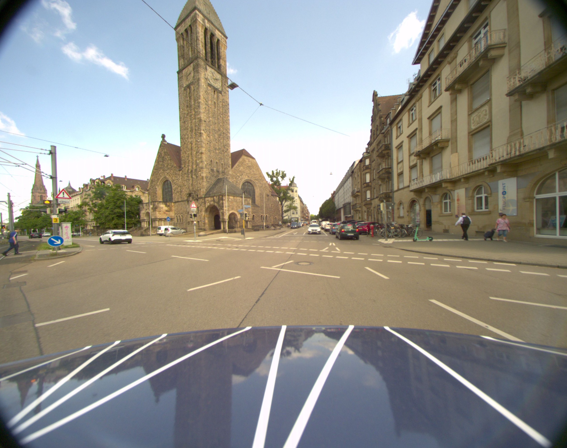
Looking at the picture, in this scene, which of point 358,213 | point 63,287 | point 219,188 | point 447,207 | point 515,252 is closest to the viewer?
point 63,287

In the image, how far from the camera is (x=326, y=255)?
10856 mm

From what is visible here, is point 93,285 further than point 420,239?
No

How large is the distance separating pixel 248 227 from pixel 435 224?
96.9ft

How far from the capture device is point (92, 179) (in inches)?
2746

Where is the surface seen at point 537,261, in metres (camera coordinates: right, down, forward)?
(10.05, 1.39, 7.92)

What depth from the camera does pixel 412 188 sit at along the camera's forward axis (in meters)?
21.7

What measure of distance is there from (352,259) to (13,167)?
22.3 metres

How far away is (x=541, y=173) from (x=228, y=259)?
1643 cm

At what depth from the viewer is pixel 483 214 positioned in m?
14.0

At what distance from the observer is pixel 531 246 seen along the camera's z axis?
10.6 m

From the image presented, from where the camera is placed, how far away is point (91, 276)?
23.2 feet

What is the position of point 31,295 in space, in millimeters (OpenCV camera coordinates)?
(-6535, 1798, 5147)

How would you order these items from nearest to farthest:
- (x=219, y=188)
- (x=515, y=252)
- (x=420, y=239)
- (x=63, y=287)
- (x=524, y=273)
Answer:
(x=63, y=287) → (x=524, y=273) → (x=515, y=252) → (x=420, y=239) → (x=219, y=188)

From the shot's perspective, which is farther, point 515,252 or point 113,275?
point 515,252

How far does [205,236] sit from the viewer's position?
2913 cm

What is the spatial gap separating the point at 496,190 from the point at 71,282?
21.5 m

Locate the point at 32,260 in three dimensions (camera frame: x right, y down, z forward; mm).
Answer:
(-13318, 1799, 10534)

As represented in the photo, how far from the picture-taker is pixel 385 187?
32.2m

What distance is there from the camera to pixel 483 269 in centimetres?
728

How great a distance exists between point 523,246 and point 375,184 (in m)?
28.9

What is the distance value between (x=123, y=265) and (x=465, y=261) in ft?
48.8

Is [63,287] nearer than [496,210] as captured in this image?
Yes
